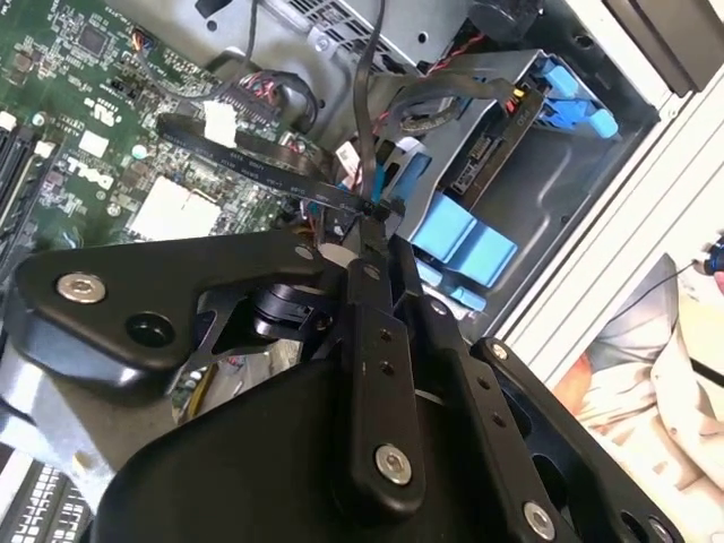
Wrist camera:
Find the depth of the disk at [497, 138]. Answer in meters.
0.199 meters
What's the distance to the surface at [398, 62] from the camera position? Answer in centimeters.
24.5 centimeters
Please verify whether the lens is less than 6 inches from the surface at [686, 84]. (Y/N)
N
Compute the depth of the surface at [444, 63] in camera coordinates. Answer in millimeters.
243 millimeters
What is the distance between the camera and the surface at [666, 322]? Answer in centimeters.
74.8 centimeters
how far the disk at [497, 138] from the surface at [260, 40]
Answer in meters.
0.176 meters
